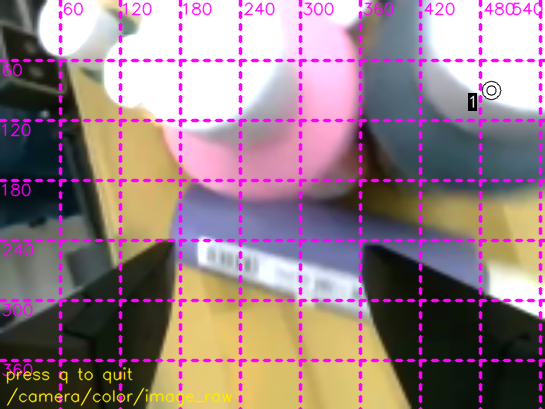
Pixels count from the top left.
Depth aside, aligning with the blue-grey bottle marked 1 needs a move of 3.4 cm to the right and 4.8 cm up.
